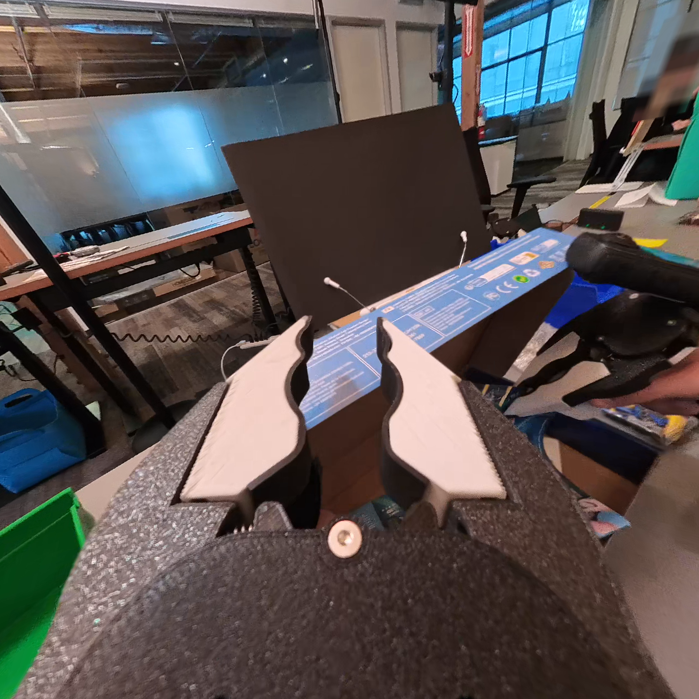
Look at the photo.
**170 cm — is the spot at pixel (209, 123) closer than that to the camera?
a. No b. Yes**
a

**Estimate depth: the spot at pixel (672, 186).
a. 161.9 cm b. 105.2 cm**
b

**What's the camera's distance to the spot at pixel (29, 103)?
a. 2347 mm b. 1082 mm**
a

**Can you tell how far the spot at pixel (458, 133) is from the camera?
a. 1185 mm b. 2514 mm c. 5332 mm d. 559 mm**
d

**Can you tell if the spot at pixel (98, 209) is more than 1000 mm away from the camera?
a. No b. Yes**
b

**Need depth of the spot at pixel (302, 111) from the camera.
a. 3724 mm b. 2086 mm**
a

